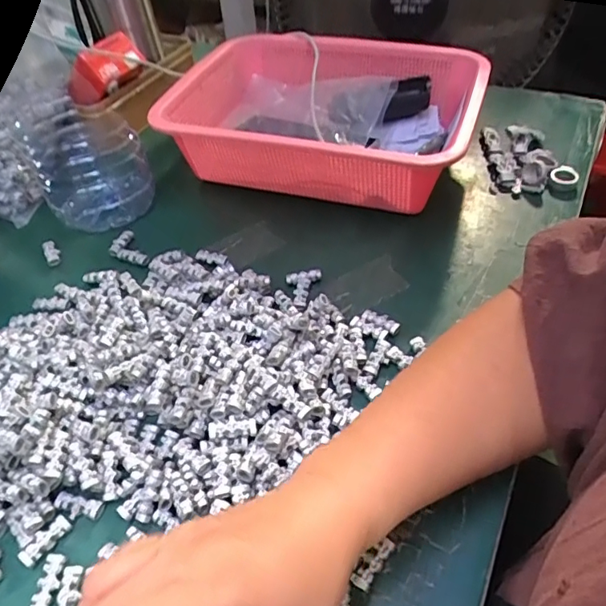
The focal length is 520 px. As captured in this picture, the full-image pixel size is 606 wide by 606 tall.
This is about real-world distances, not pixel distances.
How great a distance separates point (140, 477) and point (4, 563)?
0.287 ft

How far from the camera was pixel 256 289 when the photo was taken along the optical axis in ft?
1.393

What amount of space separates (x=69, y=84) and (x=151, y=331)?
1.141ft

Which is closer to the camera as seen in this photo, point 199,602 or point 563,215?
point 199,602

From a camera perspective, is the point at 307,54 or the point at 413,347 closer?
the point at 413,347

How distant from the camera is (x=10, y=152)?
1.664ft

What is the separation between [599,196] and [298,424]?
3.177 ft

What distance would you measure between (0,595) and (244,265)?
0.278 meters

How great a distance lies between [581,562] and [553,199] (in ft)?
1.225

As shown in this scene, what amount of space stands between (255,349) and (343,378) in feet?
0.218

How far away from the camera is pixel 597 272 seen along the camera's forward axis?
0.853 ft

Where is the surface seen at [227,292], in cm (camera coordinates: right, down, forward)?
(-6.0, -0.8, 40.6)

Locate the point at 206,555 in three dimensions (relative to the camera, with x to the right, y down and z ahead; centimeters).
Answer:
(-3.8, 9.8, 20.1)

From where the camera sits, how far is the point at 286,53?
578 mm

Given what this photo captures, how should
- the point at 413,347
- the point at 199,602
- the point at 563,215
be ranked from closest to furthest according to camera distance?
the point at 199,602
the point at 413,347
the point at 563,215

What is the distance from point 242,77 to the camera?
59.3 cm

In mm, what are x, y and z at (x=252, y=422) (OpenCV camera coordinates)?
(-32, 75, 327)

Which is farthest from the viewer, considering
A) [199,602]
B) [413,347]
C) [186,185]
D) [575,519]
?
[186,185]

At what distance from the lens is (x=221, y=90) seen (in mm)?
567

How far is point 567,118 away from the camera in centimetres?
58.5

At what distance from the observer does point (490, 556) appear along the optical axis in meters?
0.285

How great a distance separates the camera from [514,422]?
274 millimetres

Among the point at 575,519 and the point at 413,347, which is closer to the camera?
the point at 575,519
